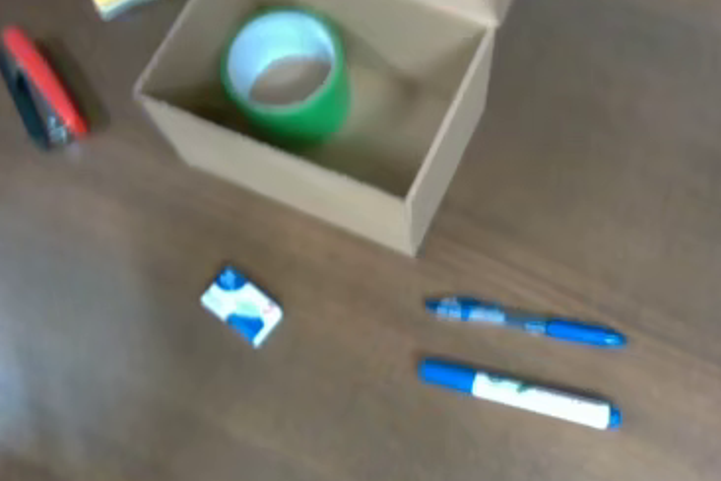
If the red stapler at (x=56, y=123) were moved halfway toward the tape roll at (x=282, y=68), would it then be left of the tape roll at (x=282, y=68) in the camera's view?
yes
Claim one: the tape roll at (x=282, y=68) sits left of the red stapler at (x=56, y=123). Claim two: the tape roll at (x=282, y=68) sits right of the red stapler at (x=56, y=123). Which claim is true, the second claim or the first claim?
the second claim
